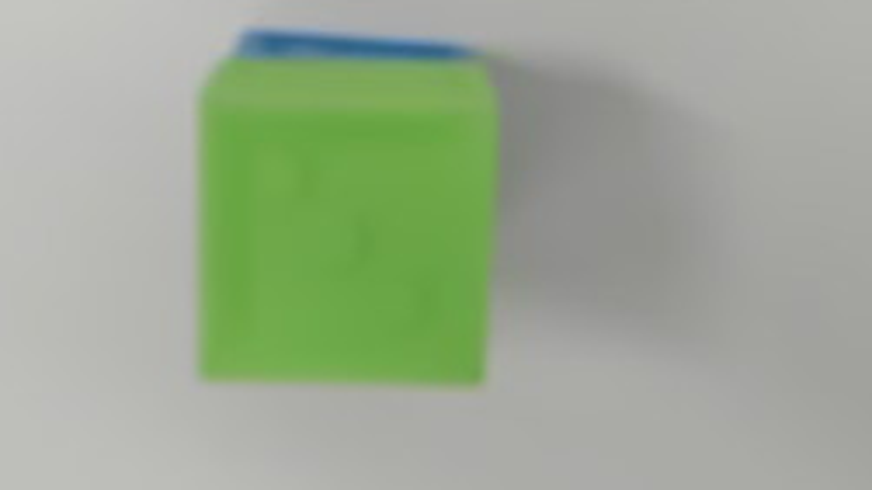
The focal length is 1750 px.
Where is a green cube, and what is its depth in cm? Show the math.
Position in the image: (345, 158)
Edge pixels: (203, 213), (491, 213)
Size in the image = 491 − 203 = 288 px
Actual size ≈ 5.2 cm
Depth = focal length × actual size ÷ size in the image = 1750 × 5.2 ÷ 288 = 31.6 cm
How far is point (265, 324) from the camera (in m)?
0.32
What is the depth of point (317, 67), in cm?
35.5
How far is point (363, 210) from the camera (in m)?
0.32
